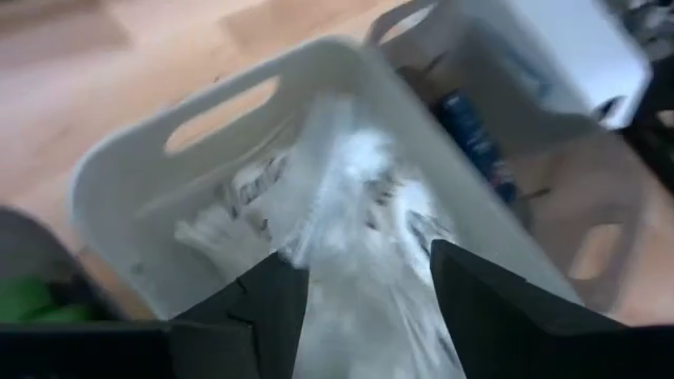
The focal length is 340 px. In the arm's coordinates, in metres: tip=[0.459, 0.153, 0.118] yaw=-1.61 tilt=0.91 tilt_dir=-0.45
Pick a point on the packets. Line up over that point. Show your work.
Packets: at (358, 200)
Going straight down, the gripper lands at: (280, 297)
Error right in the picture ≈ 0.017 m
Error up in the picture ≈ 0.037 m
Picture right, in the arm's axes = (cos(yaw), sin(yaw)) = (cos(-1.61), sin(-1.61)) = (-0.039, -0.999)
Picture up, in the arm's axes = (-sin(yaw), cos(yaw)) = (0.999, -0.039)
Move = error right × picture right + error up × picture up = 0.017 × (-0.039, -0.999) + 0.037 × (0.999, -0.039) = (0.036, -0.018) m
Target = tip + move = (0.459, 0.153) + (0.036, -0.018) = (0.495, 0.135) m
Distance to move = √(0.036² + (-0.018)²) = 0.040 m
Lined up before the move (within 0.02 m)? 0.040 ≥ 0.02, so no
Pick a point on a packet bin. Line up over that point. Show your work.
Packet bin: at (126, 179)
Going straight down, the gripper lands at: (280, 297)
Error right in the picture ≈ -0.077 m
Error up in the picture ≈ 0.025 m
Picture right, in the arm's axes = (cos(yaw), sin(yaw)) = (cos(-1.61), sin(-1.61)) = (-0.039, -0.999)
Picture up, in the arm's axes = (-sin(yaw), cos(yaw)) = (0.999, -0.039)
Move = error right × picture right + error up × picture up = -0.077 × (-0.039, -0.999) + 0.025 × (0.999, -0.039) = (0.028, 0.076) m
Target = tip + move = (0.459, 0.153) + (0.028, 0.076) = (0.487, 0.229) m
Distance to move = √(0.028² + 0.076²) = 0.081 m
Lined up before the move (within 0.02 m)? 0.081 ≥ 0.02, so no
